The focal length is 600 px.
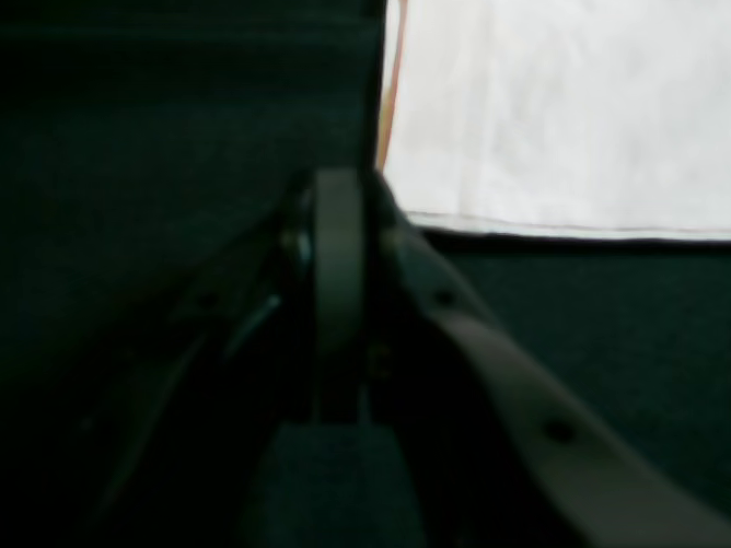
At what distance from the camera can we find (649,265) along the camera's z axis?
13.8cm

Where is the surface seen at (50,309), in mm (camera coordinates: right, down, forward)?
(-77, 9, 142)

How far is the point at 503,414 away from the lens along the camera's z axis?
6.8cm

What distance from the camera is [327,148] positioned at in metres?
0.15

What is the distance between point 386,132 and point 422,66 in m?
0.02

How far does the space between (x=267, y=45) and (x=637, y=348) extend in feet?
0.40

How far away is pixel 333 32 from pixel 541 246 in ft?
0.27

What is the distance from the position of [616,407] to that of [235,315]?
8.7 centimetres

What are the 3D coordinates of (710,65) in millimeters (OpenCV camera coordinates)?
(86, -53, 150)

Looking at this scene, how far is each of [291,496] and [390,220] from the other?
6.3 centimetres

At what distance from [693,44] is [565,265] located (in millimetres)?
69

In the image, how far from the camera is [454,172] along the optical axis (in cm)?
14.6

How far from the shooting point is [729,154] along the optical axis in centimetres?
14.3

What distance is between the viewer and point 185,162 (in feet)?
0.50

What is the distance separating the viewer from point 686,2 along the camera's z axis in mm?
156

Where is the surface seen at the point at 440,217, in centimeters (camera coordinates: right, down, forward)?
(1.8, -1.4, 14.3)

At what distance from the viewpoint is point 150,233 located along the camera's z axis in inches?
5.79

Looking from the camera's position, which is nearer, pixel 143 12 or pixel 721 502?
pixel 721 502

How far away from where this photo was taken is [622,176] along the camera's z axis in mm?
143
